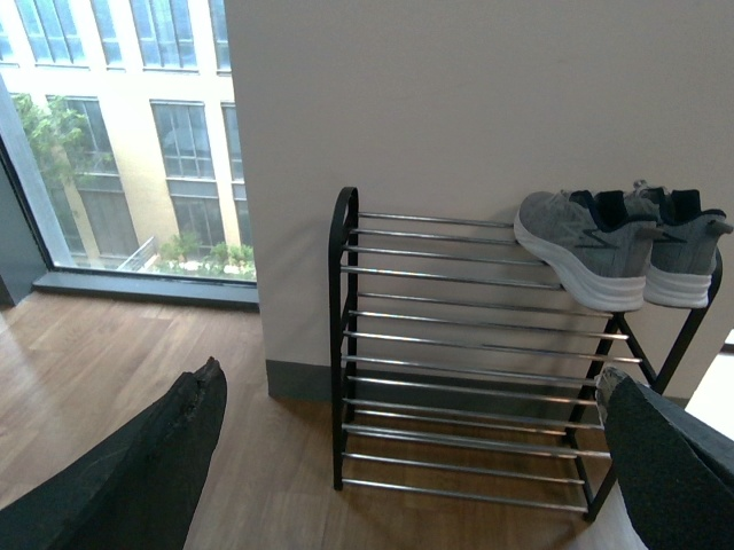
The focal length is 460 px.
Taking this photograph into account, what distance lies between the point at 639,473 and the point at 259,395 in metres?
1.03

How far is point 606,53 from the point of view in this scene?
0.57m

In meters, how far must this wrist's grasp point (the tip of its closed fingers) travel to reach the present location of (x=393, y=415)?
0.90

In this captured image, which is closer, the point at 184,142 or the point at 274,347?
the point at 274,347

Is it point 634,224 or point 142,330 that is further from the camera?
point 142,330

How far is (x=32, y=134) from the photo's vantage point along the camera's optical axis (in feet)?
4.05

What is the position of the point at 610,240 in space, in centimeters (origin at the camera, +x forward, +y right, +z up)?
(49.7, 26.7, 4.5)

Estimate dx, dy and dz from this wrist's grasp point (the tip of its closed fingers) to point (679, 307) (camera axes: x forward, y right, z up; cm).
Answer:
(40.2, 33.8, -0.8)

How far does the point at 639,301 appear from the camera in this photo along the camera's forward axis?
20.19 inches

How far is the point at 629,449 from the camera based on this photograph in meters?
0.09

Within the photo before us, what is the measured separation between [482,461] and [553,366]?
0.23 meters

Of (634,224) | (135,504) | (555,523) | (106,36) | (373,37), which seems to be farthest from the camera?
(106,36)

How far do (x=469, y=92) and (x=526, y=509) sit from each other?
70.7 centimetres

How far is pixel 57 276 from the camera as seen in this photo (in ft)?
4.67

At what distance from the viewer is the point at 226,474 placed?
2.877 feet

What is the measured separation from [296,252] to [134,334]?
694mm

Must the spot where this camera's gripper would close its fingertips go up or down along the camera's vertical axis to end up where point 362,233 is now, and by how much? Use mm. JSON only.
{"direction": "up", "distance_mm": 94}

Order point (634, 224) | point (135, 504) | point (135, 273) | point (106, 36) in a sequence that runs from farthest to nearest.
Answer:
point (135, 273), point (106, 36), point (634, 224), point (135, 504)

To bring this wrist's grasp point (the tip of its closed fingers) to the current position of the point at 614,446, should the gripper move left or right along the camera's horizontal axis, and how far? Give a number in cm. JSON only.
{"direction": "right", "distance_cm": 4.2}

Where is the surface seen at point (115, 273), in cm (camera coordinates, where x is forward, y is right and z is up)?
(143.5, -79.1, 2.6)

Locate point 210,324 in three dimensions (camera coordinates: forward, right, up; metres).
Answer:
(1.261, -0.429, -0.119)

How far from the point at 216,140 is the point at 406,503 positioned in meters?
0.94

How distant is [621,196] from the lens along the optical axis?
52.1 cm

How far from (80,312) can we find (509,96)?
1265mm

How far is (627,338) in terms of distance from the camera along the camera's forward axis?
27.67 inches

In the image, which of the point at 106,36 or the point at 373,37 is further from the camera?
the point at 106,36

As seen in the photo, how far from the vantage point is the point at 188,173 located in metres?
1.23
